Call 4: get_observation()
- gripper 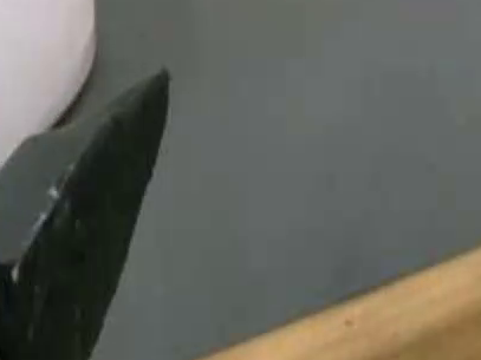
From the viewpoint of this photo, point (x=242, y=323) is 15.0 cm away.
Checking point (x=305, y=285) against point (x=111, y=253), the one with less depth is point (x=111, y=253).
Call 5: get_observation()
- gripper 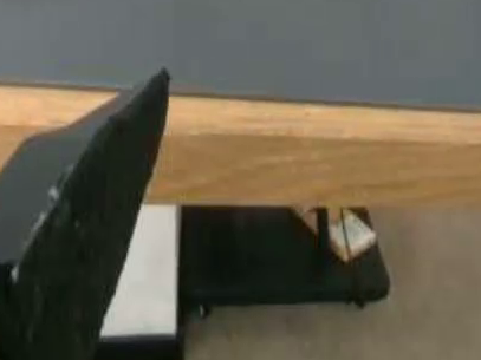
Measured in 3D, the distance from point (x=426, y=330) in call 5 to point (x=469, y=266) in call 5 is 23.6 cm.
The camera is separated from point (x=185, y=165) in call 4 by 20.0 cm.
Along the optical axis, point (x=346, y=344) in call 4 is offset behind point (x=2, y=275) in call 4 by 5.9 cm.
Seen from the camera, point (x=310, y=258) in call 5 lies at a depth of 129.6 cm.
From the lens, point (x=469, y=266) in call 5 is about 138.2 cm away.
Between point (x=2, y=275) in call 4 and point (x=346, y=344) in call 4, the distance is 8.4 cm.
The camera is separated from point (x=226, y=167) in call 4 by 19.7 cm.
